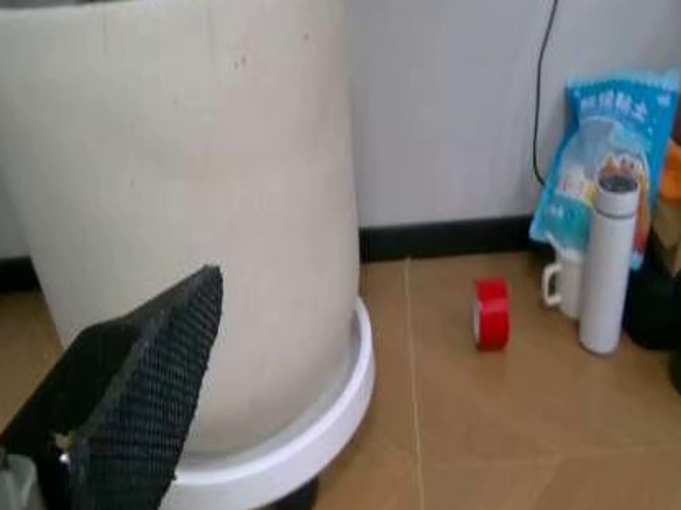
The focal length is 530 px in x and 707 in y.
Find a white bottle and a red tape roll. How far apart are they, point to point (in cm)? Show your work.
White bottle: at (611, 246), depth ≈ 82.1 cm
Red tape roll: at (493, 299), depth ≈ 88.0 cm
Difference in the image plane ≈ 18.4 cm
Depth difference = 88.0 - 82.1 = 5.9 cm
Distance = sqrt(difference in the image plane^2 + depth difference^2) = sqrt(18.4^2 + 5.9^2) = 19.3 cm
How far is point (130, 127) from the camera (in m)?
0.46
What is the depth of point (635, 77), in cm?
92.6
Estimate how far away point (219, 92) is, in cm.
47.2
